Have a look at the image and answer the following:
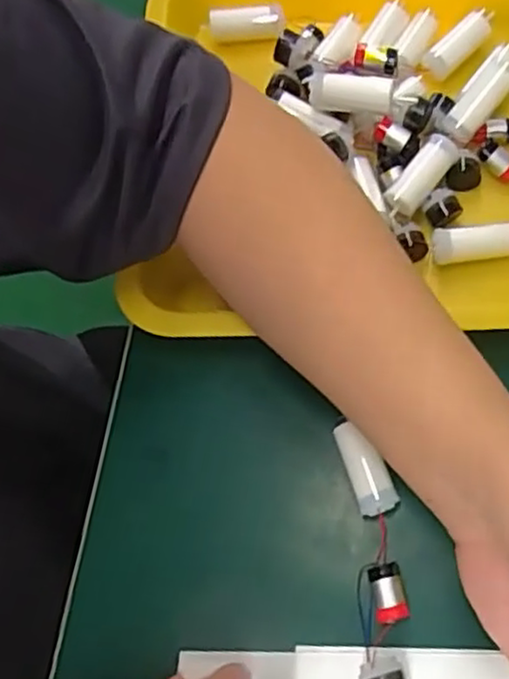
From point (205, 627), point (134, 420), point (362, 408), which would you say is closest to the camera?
point (362, 408)

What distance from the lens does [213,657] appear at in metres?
0.342

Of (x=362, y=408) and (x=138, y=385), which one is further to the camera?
(x=138, y=385)

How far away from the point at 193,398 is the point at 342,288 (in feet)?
0.415

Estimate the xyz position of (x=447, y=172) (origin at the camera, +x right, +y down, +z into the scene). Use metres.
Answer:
(0.117, -0.099, 0.393)

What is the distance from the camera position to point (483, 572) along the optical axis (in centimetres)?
28.1

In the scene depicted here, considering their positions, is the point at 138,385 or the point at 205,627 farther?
the point at 138,385

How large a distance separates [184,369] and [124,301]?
51mm

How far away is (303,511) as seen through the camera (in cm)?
36.1

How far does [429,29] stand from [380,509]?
32.4cm

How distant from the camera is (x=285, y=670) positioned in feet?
1.094

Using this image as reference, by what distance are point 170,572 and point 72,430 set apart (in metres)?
0.101

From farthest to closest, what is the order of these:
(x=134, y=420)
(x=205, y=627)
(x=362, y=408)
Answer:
1. (x=134, y=420)
2. (x=205, y=627)
3. (x=362, y=408)

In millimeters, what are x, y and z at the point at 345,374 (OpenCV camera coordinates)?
(43, 16, 300)

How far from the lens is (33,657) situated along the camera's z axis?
14.98 inches

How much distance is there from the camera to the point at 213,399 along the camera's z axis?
1.248 ft

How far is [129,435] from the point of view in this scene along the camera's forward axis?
1.262 ft

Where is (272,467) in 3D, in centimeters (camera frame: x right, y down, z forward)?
(1.3, 6.9, 37.0)

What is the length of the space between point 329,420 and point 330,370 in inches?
2.50

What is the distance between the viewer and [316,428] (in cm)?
36.6

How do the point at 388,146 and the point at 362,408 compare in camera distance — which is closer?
the point at 362,408

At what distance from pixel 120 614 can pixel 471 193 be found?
0.306 m

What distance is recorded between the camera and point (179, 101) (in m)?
0.312
